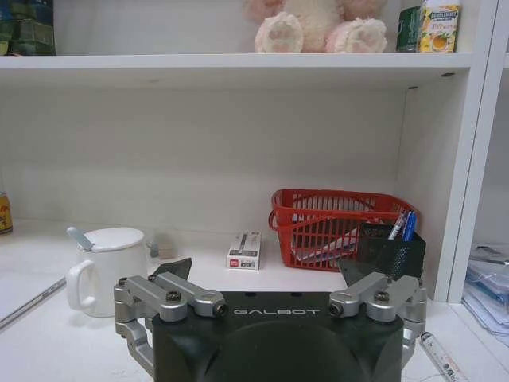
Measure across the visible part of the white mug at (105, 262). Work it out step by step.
Actual span ≈ 11.7 cm
Opposite edges: (104, 229), (108, 316)
Span in pixels = √((108 - 104)² + (316 - 229)²) = 87 px
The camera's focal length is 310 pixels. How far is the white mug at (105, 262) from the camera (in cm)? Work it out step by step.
Depth = focal length × actual span / span in pixels = 310 × 11.7 / 87 = 41.7 cm
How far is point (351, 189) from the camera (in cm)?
67.1
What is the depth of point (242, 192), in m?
0.704
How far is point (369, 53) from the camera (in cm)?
40.1
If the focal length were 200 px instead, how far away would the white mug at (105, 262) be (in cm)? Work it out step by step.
Depth = focal length × actual span / span in pixels = 200 × 11.7 / 87 = 26.9 cm
